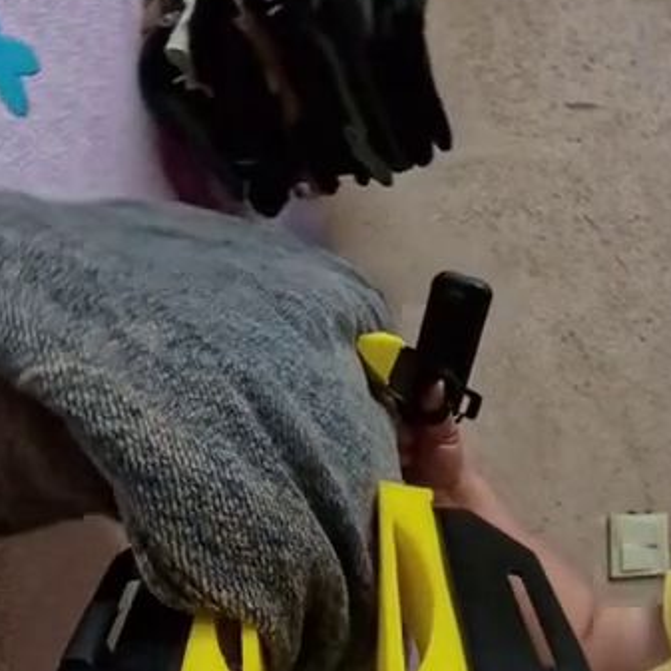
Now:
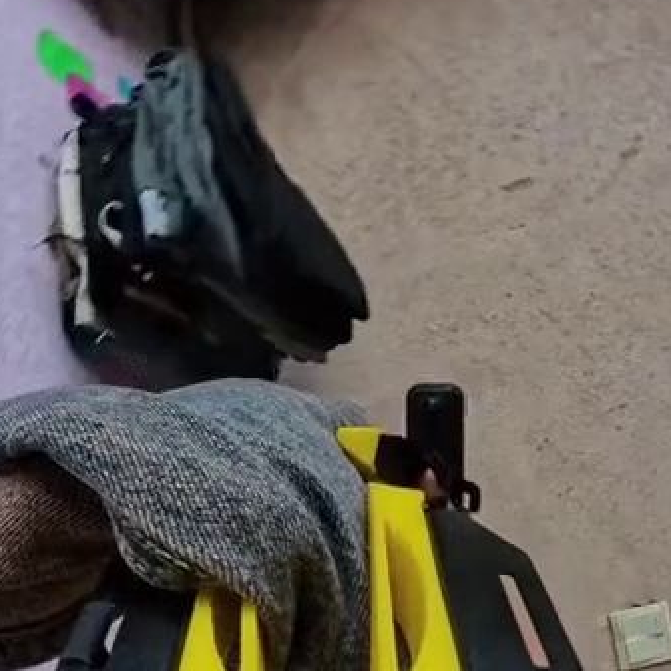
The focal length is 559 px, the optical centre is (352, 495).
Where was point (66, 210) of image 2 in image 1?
out of view
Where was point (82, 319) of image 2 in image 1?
[174, 47]
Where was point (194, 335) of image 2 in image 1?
[276, 110]
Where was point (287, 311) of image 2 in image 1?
[386, 99]
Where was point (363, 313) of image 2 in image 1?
[443, 140]
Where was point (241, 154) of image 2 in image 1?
out of view
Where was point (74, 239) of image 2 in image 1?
out of view
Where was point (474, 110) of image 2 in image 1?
[551, 35]
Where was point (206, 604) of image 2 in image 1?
moved
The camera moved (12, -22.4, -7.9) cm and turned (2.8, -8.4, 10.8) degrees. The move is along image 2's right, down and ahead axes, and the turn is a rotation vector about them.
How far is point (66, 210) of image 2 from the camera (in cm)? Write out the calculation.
Match in image 1: out of view, so can't triangulate
Depth by eye ≈ 63.4 cm
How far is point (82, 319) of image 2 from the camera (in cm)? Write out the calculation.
Match in image 1: (174, 47)
Lens distortion: too large to triangulate
Depth by eye ≈ 62.6 cm
